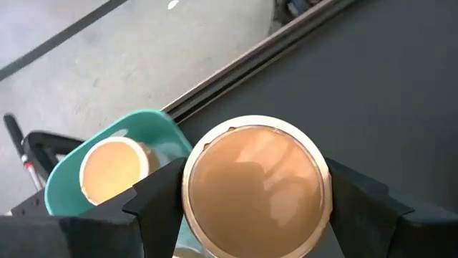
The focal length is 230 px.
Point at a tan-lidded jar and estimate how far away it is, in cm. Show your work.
Pixel: (256, 193)
Edge pixels: (182, 186), (330, 186)
Apparent size = 330 - 182 = 148 px
Actual size: about 5.7 cm
Distance = focal length * actual size / apparent size = 230 * 5.7 / 148 = 8.9 cm
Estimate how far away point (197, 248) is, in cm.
18.3
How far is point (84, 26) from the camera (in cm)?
137.6
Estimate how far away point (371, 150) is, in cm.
28.5
